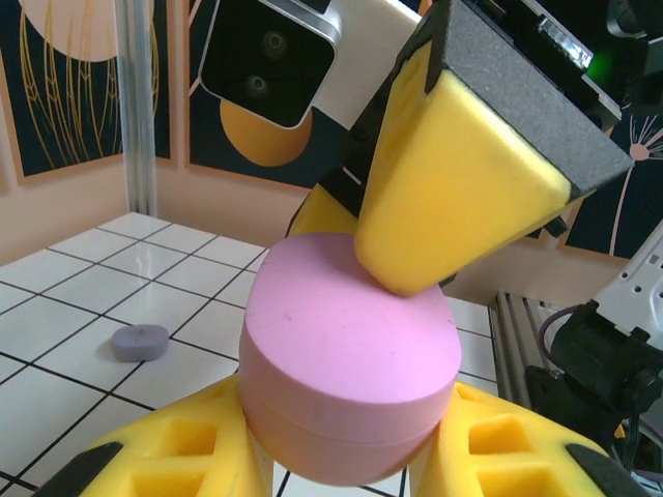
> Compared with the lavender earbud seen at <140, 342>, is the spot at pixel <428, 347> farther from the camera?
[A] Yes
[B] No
B
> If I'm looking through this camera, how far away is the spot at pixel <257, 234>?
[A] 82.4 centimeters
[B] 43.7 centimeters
A
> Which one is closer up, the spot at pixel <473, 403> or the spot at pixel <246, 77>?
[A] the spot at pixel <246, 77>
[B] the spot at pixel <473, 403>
B
